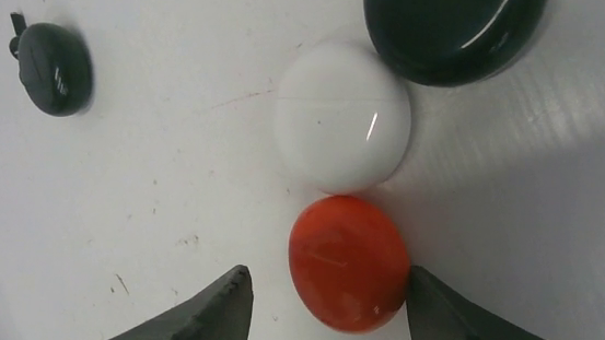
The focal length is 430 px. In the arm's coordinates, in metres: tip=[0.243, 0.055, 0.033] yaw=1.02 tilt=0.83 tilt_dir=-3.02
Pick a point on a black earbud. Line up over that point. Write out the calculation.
Black earbud: at (51, 55)
Where the gripper would land: (330, 275)
Gap right in the picture ≈ -0.177 m
Gap up in the picture ≈ 0.084 m
Picture right, in the arm's axes = (cos(yaw), sin(yaw)) = (cos(1.02), sin(1.02)) = (0.523, 0.852)
Picture up, in the arm's axes = (-sin(yaw), cos(yaw)) = (-0.852, 0.523)
Move = gap right * picture right + gap up * picture up = -0.177 * (0.523, 0.852) + 0.084 * (-0.852, 0.523) = (-0.164, -0.107) m
New position = tip + move = (0.243, 0.055) + (-0.164, -0.107) = (0.079, -0.052) m
Distance to move = sqrt((-0.164)^2 + (-0.107)^2) = 0.196 m
Lined up before moving (within 0.02 m)? 0.196 >= 0.02, so no
